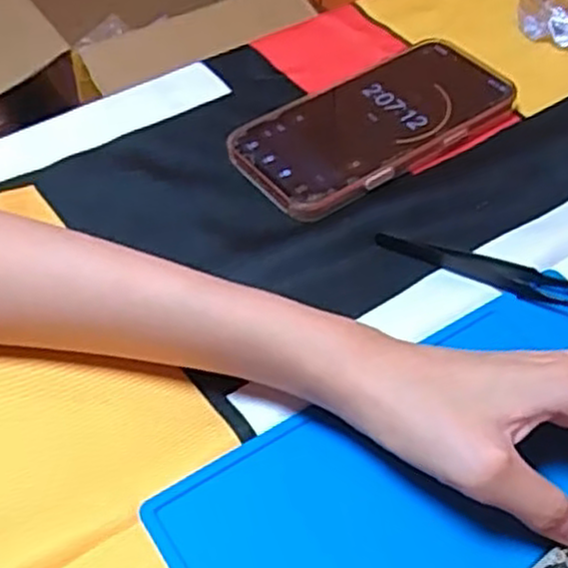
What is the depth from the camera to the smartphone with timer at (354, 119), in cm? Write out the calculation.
Opposite edges: (254, 187), (489, 69)
Real size parallel to the image plane ≈ 15.3 cm
Apparent size = √((489 − 254)² + (187 − 69)²) = 263 px
Focal length ≈ 760 px
Distance from the camera = focal length × real size ÷ apparent size = 760 × 15.3 ÷ 263 = 44.2 cm
